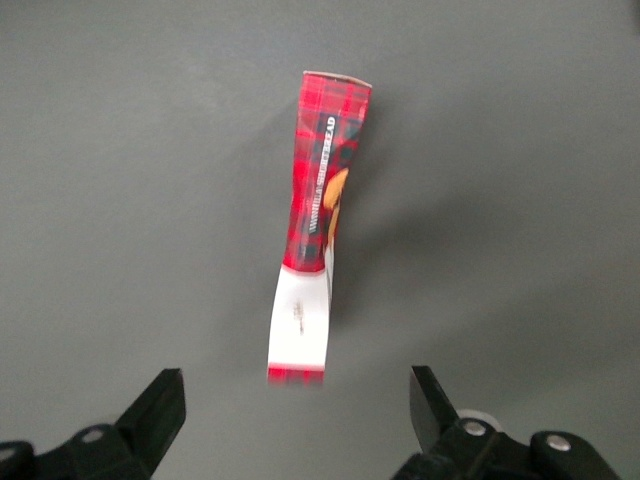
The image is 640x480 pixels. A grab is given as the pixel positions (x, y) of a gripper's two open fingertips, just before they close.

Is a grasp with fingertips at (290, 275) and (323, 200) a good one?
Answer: No

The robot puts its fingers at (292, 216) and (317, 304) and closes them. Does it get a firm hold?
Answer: No

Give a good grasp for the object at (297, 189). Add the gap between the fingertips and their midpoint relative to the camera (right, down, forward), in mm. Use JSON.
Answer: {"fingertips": [[272, 228], [342, 237]], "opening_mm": 50, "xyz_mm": [-11, -9, 280]}

